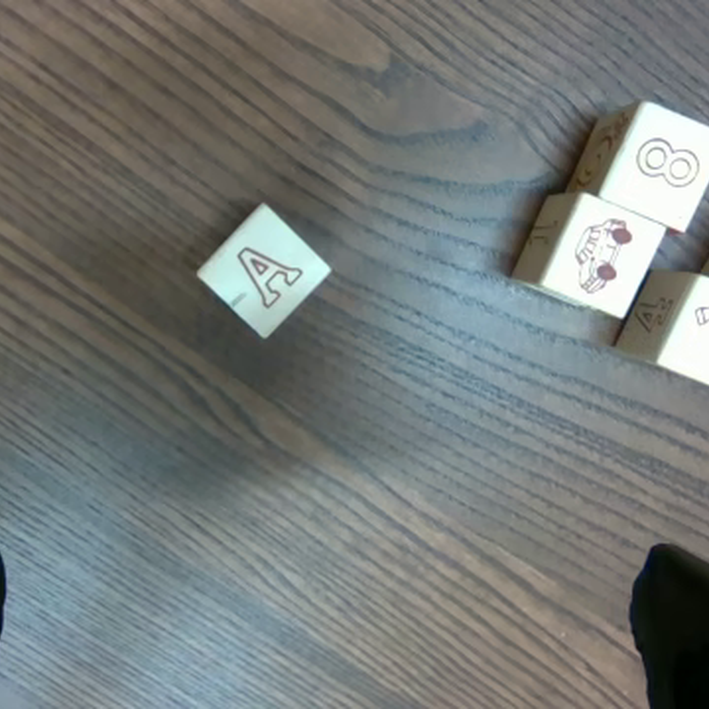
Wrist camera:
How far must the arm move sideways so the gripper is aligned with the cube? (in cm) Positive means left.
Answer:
0.8
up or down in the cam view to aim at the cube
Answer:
up
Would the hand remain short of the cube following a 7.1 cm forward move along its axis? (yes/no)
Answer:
Yes.
